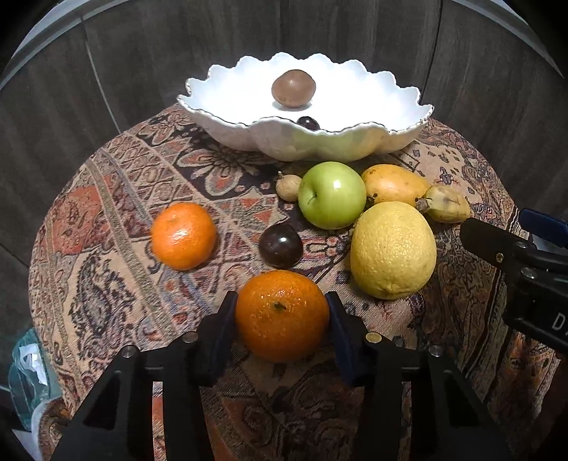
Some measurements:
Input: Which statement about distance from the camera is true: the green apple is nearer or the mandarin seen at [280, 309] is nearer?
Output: the mandarin is nearer
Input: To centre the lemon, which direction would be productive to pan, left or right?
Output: right
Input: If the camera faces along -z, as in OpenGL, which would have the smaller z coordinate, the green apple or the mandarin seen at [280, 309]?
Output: the green apple
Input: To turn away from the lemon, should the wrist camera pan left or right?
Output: left
